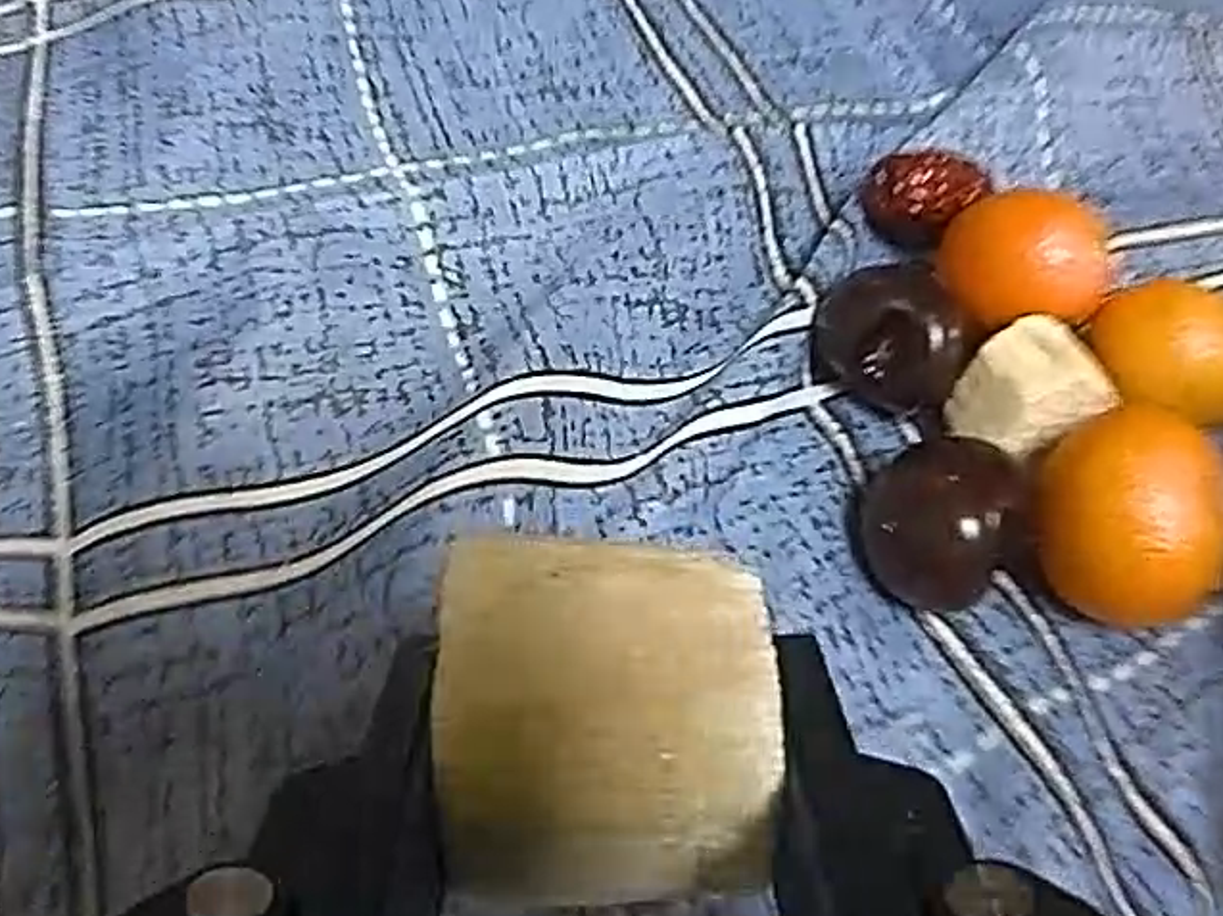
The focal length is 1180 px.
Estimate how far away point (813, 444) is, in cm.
19.9
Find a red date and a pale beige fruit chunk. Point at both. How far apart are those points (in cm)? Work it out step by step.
Red date: pixel (924, 192), depth ≈ 22.0 cm
Pale beige fruit chunk: pixel (607, 723), depth ≈ 9.8 cm
Difference across the image ≈ 8.8 cm
Depth difference = 22.0 - 9.8 = 12.2 cm
Distance = √(difference across the image² + depth difference²) = √(8.8² + 12.2²) = 15.0 cm
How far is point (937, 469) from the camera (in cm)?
18.0
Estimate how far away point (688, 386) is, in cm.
20.3
